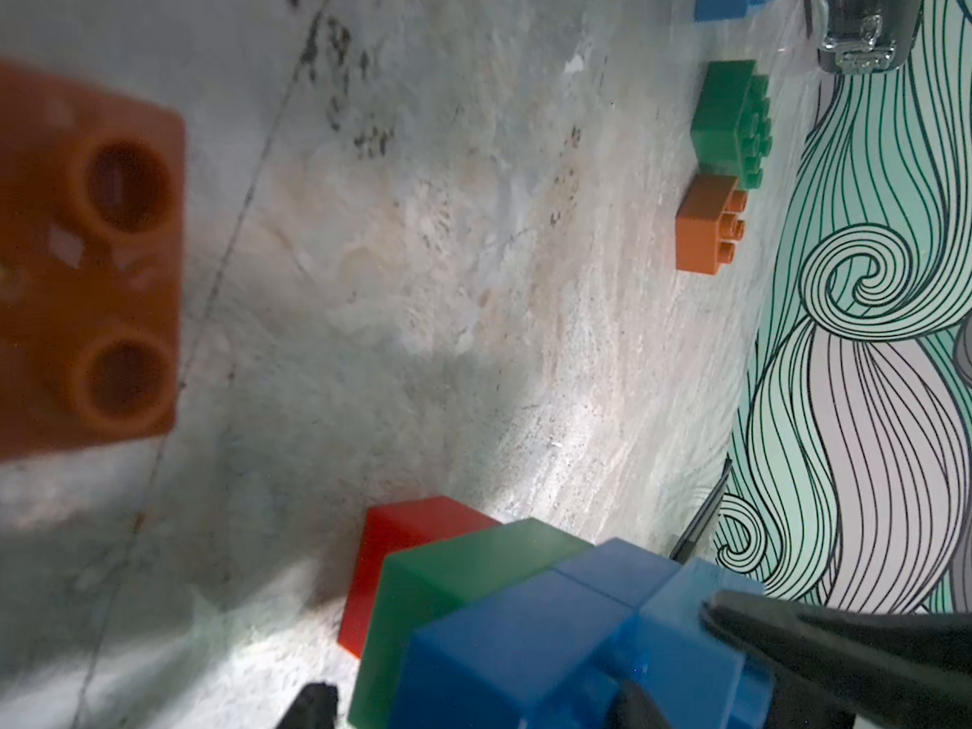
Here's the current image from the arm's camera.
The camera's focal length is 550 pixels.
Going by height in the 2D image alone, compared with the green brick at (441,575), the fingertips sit lower.
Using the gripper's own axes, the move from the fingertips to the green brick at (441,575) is 0.4 centimetres to the left, 1.4 centimetres up and 1.4 centimetres forward.
